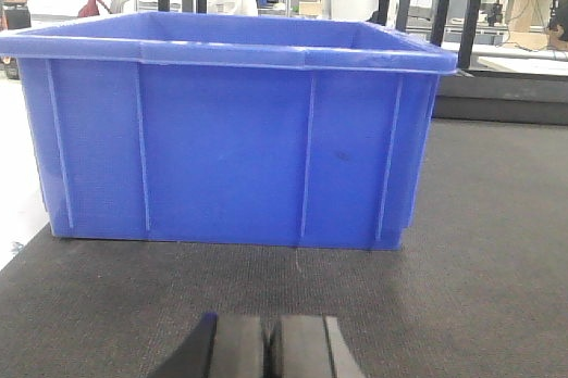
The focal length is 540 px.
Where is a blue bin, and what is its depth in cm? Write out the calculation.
Position in the image: (227, 142)
Edge pixels: (28, 121), (426, 136)
Size in the image = √((426 − 28)² + (136 − 121)²) = 398 px
Real size ≈ 31.8 cm
Distance from the camera = focal length × real size ÷ size in the image = 540 × 31.8 ÷ 398 = 43.1 cm
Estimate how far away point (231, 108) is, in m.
0.423
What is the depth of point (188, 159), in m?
0.443
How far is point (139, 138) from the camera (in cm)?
43.1
